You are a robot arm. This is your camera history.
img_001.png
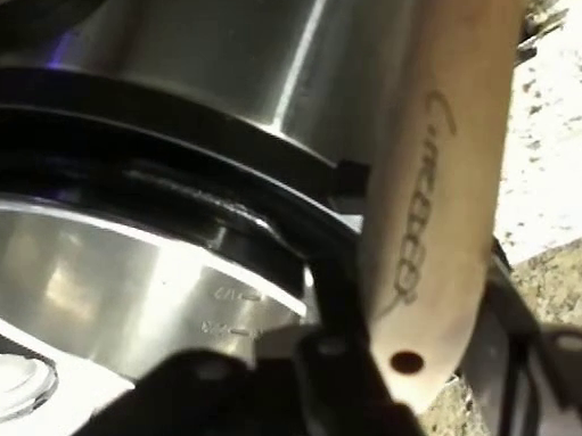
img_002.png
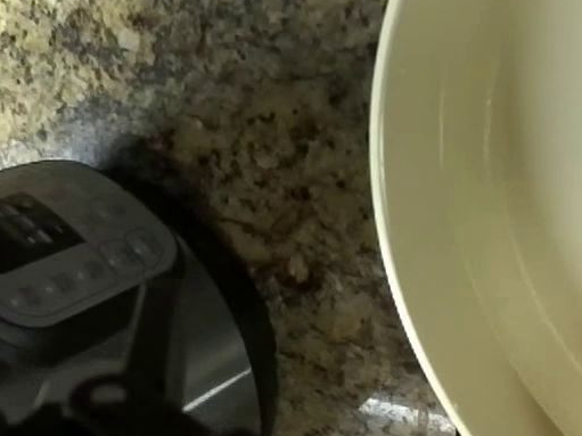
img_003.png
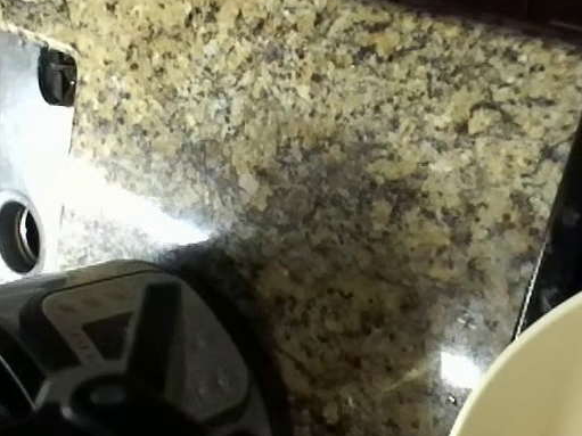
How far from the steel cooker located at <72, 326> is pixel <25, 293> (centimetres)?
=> 4.4
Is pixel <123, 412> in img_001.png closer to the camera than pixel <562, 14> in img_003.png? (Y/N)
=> Y
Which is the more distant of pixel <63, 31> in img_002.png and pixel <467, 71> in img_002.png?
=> pixel <63, 31> in img_002.png
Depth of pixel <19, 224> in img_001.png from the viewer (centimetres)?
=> 35.0
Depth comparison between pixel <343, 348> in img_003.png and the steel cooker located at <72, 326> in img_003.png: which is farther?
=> pixel <343, 348> in img_003.png
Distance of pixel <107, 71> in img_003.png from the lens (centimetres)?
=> 62.3
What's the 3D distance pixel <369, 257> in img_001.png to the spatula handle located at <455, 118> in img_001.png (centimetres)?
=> 2.8
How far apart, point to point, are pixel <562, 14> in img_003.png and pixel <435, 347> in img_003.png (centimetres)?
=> 93.7
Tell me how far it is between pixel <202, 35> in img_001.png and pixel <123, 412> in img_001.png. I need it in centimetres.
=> 17.5
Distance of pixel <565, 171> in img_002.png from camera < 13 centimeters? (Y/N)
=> N
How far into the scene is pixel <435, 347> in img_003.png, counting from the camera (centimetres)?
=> 48.5
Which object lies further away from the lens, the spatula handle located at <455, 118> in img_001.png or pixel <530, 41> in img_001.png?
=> pixel <530, 41> in img_001.png
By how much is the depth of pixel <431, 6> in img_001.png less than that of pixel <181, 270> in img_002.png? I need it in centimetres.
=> 25.2
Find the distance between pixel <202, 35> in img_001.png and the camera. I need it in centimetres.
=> 26.3
